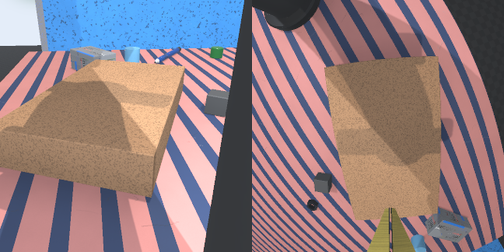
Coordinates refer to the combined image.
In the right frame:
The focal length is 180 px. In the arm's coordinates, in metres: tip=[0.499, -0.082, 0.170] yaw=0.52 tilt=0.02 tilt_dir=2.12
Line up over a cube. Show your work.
Cube: pixel (322, 183)
Going straight down, the gripper lands at: (389, 155)
Offset right in the image ~ -0.103 m
Offset up in the image ~ -0.053 m
Image right, in the arm's axes = (cos(yaw), sin(yaw)) = (cos(0.52), sin(0.52)) = (0.868, 0.497)
Image up, in the arm's axes = (-sin(yaw), cos(yaw)) = (-0.497, 0.868)
Move = offset right * image right + offset up * image up = -0.103 * (0.868, 0.497) + (-0.053) * (-0.497, 0.868) = (-0.063, -0.097) m
Goal = tip + move = (0.499, -0.082) + (-0.063, -0.097) = (0.436, -0.179) m
Distance to move = sqrt((-0.063)**2 + (-0.097)**2) = 0.116 m
Lined up before moving (within 0.02 m)? 0.116 >= 0.02, so no
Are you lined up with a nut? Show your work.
Nut: pixel (312, 206)
Going straight down, the gripper lands at: (389, 155)
Offset right in the image ~ -0.148 m
Offset up in the image ~ -0.123 m
Image right, in the arm's axes = (cos(yaw), sin(yaw)) = (cos(0.52), sin(0.52)) = (0.868, 0.497)
Image up, in the arm's axes = (-sin(yaw), cos(yaw)) = (-0.497, 0.868)
Move = offset right * image right + offset up * image up = -0.148 * (0.868, 0.497) + (-0.123) * (-0.497, 0.868) = (-0.067, -0.180) m
Goal = tip + move = (0.499, -0.082) + (-0.067, -0.180) = (0.432, -0.262) m
Distance to move = sqrt((-0.067)**2 + (-0.180)**2) = 0.192 m
Lined up (within 0.02 m)? 0.192 >= 0.02, so no
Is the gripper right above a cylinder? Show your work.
Cylinder: pixel (419, 244)
Going straight down, the gripper lands at: (389, 155)
Offset right in the image ~ 0.054 m
Offset up in the image ~ -0.203 m
Image right, in the arm's axes = (cos(yaw), sin(yaw)) = (cos(0.52), sin(0.52)) = (0.868, 0.497)
Image up, in the arm's axes = (-sin(yaw), cos(yaw)) = (-0.497, 0.868)
Move = offset right * image right + offset up * image up = 0.054 * (0.868, 0.497) + (-0.203) * (-0.497, 0.868) = (0.148, -0.149) m
Goal = tip + move = (0.499, -0.082) + (0.148, -0.149) = (0.647, -0.231) m
Distance to move = sqrt(0.148**2 + (-0.149)**2) = 0.210 m
Lined up (within 0.02 m)? 0.210 >= 0.02, so no
